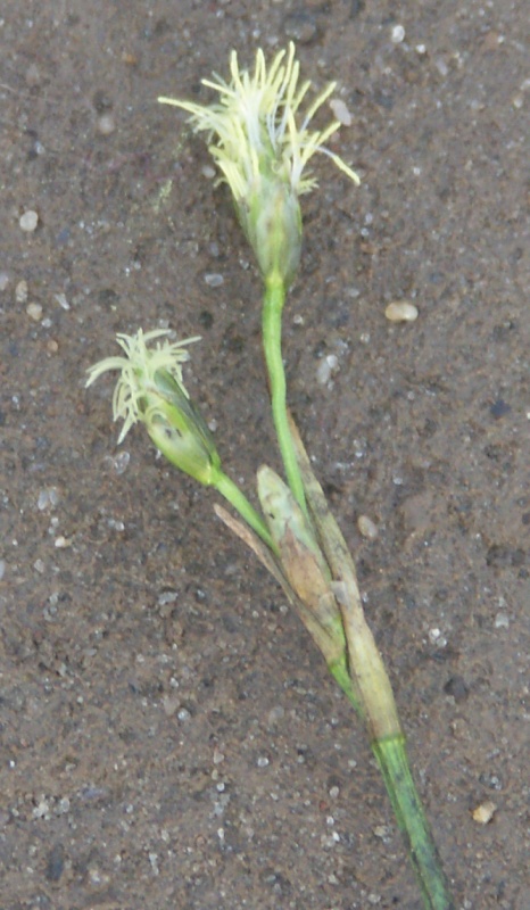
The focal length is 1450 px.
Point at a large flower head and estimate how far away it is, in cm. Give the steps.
Pixel: (265, 151)
Edge pixels: (256, 54), (283, 279)
Span in the image = sqrt((283 - 256)^2 + (279 - 54)^2) = 227 px
Actual span: about 1.5 cm
Distance from the camera = focal length * actual span / span in the image = 1450 * 1.5 / 227 = 9.6 cm
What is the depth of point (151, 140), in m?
0.105
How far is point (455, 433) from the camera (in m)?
0.105
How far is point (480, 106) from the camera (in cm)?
10.4
